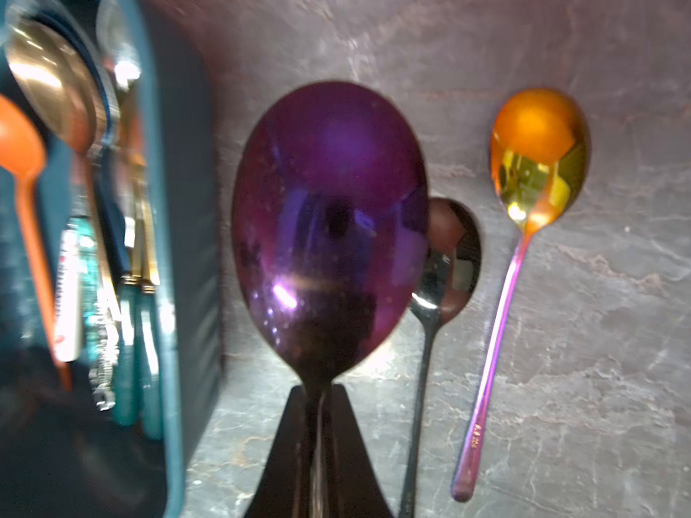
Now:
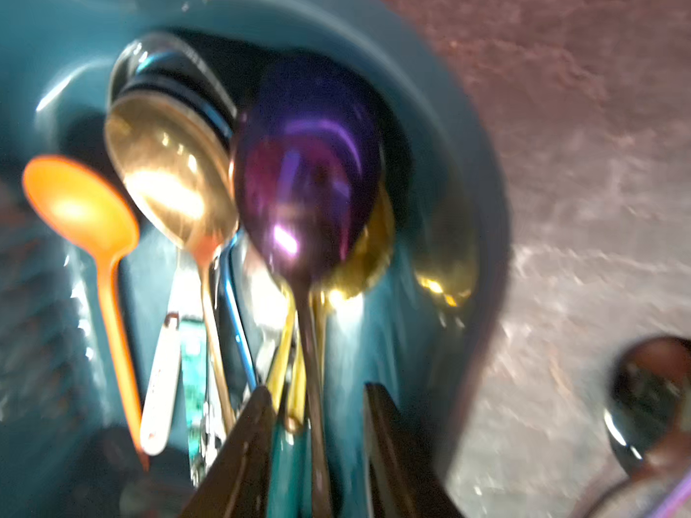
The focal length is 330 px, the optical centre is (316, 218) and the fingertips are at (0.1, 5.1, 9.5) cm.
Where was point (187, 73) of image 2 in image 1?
[54, 11]
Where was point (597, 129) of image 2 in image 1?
[332, 37]
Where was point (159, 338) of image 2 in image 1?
[63, 240]
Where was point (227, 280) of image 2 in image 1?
[104, 172]
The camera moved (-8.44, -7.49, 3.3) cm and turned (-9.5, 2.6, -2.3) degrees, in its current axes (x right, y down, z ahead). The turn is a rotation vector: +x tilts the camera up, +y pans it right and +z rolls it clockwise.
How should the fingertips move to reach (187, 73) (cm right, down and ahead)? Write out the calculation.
Match in image 1: (54, 11)
Lens distortion: small
Corrected for the turn = (54, 11) rotated by (9.5, -2.6, 2.3) degrees = (0, -100)
Shift in x = 0 - 187 = -187 px
Pixels from centre = 0 - 316 = -316 px
Depth = (focal length * move right - pixels from centre * move ahead) / shift = (330 * (-8.44) - (-316) * 3.3) / (-187) = (-2785.2 - (-1042.8)) / (-187) = -1742.4 / (-187) = 9.3 cm
Right of the camera: about -3.6 cm
Down from the camera: about -3.8 cm
From the fingertips = (right, down, depth) - fingertips = (-3.6, -3.8, 9.3) - (0.1, 5.1, 9.5) = (-3.7, -8.9, -0.2) cm
Between the fingers? no
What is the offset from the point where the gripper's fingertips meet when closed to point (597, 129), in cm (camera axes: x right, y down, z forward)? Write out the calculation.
Match in image 1: (332, 37)
Lens distortion: small
Corrected for the turn = (332, 37) rotated by (9.5, -2.6, 2.3) degrees = (327, -41)
Shift in x = 327 - 597 = -270 px
Pixels from centre = 327 - 316 = 11 px
Depth = (focal length * move right - pixels from centre * move ahead) / shift = (330 * (-8.44) - 11 * 3.3) / (-270) = (-2785.2 - 36.3) / (-270) = -2821.5 / (-270) = 10.4 cm
Right of the camera: about 8.9 cm
Down from the camera: about -2.6 cm
From the fingertips = (right, down, depth) - fingertips = (8.9, -2.6, 10.4) - (0.1, 5.1, 9.5) = (8.8, -7.7, 0.9) cm
Between the fingers? no
